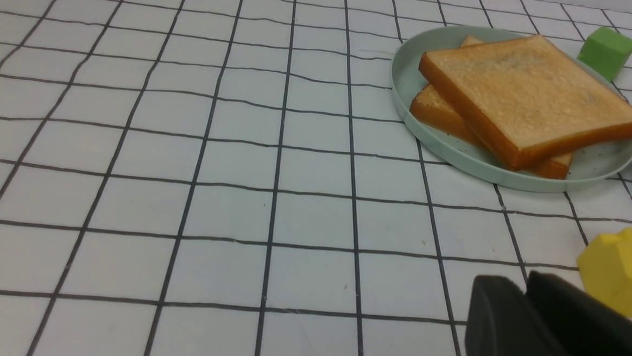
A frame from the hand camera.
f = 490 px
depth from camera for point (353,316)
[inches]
9.2
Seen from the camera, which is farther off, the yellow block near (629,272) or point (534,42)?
point (534,42)
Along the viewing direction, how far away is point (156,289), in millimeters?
229
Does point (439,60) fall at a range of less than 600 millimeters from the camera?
Yes.
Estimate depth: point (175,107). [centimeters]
32.5
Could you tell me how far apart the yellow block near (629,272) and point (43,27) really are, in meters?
0.407
